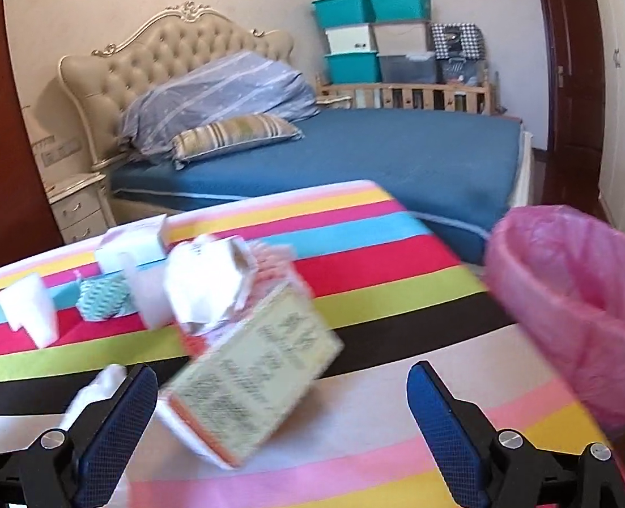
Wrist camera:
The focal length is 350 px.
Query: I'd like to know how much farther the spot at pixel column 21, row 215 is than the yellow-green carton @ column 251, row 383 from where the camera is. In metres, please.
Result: 0.482 metres, approximately.
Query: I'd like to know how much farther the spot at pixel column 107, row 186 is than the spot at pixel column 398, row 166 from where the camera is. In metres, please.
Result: 0.816 metres, approximately.
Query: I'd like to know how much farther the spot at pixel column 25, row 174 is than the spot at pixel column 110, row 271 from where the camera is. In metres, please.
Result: 0.257 metres, approximately.
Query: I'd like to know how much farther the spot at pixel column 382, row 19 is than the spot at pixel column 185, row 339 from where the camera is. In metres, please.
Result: 2.563 metres, approximately.
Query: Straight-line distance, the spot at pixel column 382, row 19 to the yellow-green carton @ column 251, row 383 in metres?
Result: Best guess: 3.619 metres.
